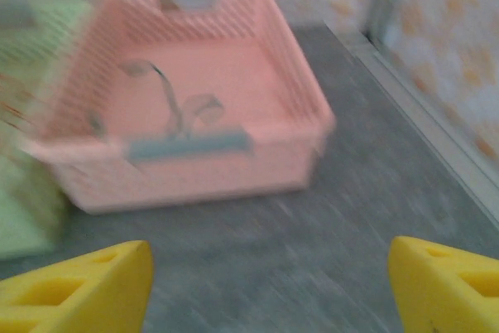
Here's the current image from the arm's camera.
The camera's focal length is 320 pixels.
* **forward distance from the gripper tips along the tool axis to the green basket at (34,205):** 10.3 cm
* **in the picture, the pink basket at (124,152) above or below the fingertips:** Above
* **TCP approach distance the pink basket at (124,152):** 11.0 cm
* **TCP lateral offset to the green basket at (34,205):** 15.7 cm left
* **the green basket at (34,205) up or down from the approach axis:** Down
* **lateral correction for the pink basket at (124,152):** Left
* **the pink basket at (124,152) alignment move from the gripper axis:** 9.2 cm left, 2.9 cm down
